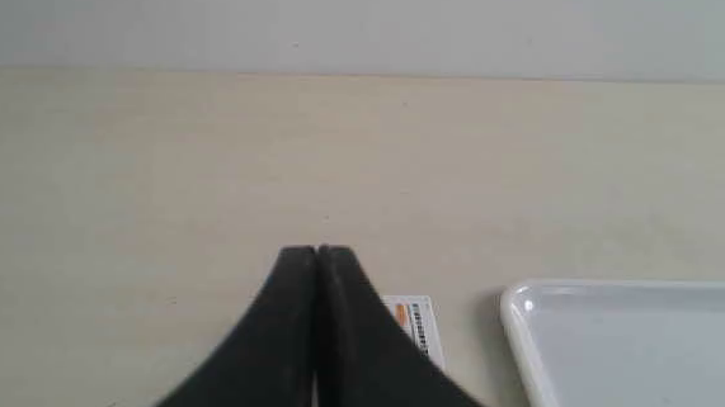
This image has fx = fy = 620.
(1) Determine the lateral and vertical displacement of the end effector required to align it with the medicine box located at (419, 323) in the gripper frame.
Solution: It's 61 mm to the right and 174 mm down.
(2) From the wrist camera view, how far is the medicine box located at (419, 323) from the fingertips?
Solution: Estimated at 282 mm.
